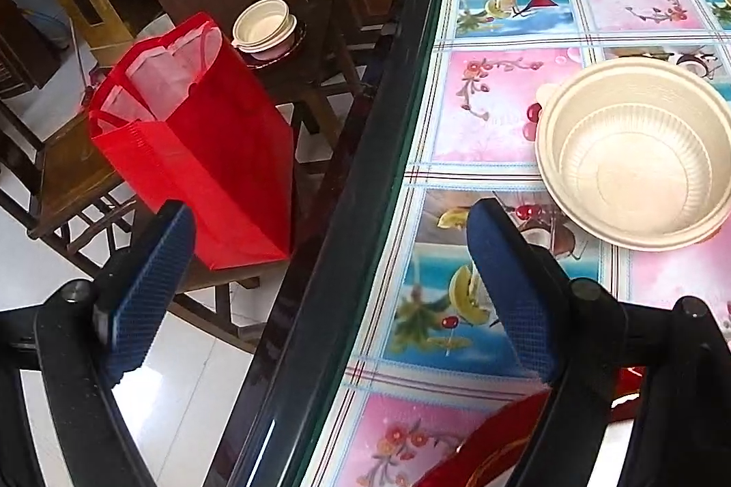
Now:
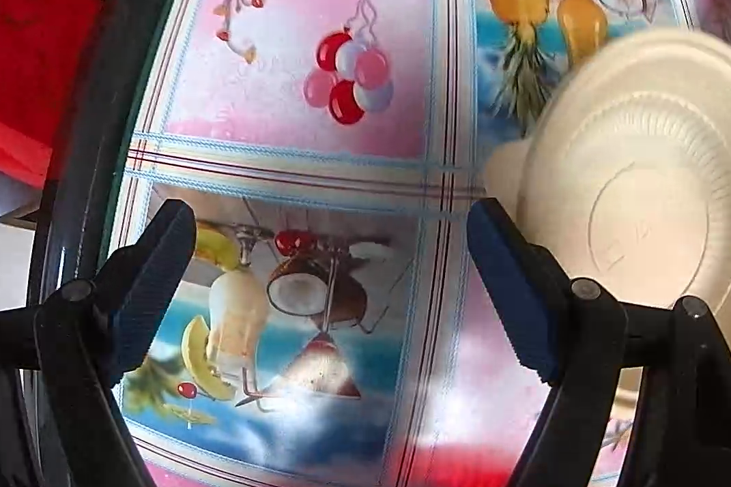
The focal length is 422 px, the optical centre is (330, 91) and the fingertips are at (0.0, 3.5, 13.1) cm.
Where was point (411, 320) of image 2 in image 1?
[602, 248]
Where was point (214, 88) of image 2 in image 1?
[464, 134]
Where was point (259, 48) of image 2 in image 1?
[491, 113]
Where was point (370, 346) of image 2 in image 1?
[579, 267]
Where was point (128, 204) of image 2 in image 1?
[407, 203]
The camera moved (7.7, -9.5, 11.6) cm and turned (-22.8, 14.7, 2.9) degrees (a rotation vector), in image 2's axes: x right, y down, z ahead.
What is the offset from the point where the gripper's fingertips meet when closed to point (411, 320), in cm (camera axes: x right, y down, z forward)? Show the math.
Match in image 1: (602, 248)
Lens distortion: large, but it mostly cancels out here
With the camera's turn undone = (602, 248) rotated by (22.8, -14.7, -2.9) degrees = (460, 56)
Parallax in y = 56 − 320 = -264 px
Pixels from centre = 56 − 91 = -35 px
Depth = (focal length × move down − pixels from centre × move ahead) / parallax = (422 × (-9.5) − (-35) × 11.6) / (-264) = (-4009 − (-406)) / (-264) = -3603 / (-264) = 13.6 cm
Right of the camera ≈ 3.0 cm
Down from the camera ≈ 8.4 cm
From the fingertips = (right, down, depth) − fingertips = (3.0, 8.4, 13.6) − (0.0, 3.5, 13.1) = (3.0, 4.9, 0.5) cm
Between the fingers? no
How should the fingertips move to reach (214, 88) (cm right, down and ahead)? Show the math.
Match in image 1: (464, 134)
Lens distortion: too large to triangulate
Estimated depth ≈ 20.0 cm
Right of the camera = (x − centre x) × depth / focal length = (214 − 330) × 20.0 / 422 = -5.5 cm
Down from the camera = (y − centre y) × depth / focal length = (88 − 91) × 20.0 / 422 = -0.1 cm
From the fingertips = (right, down, depth) − fingertips = (-5.5, -0.1, 20.0) − (0.0, 3.5, 13.1) = (-5.5, -3.6, 6.9) cm
Between the fingers? no
